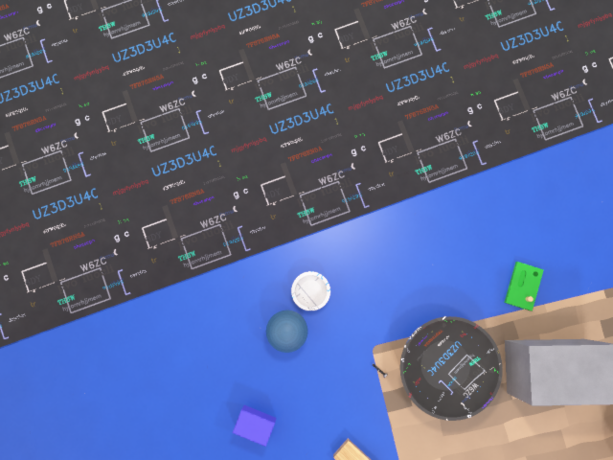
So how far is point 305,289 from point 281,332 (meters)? 0.082 metres
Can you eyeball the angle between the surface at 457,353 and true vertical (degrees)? 90 deg
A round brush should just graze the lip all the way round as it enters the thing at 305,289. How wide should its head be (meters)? 0.045 metres
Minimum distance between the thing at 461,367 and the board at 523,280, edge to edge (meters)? 0.062 metres
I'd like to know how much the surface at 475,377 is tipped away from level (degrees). 41 deg
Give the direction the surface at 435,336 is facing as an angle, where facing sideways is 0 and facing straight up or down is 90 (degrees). 50 deg
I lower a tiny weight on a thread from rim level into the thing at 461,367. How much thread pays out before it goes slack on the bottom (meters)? 0.034 metres
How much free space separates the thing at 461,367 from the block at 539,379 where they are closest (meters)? 0.017 metres
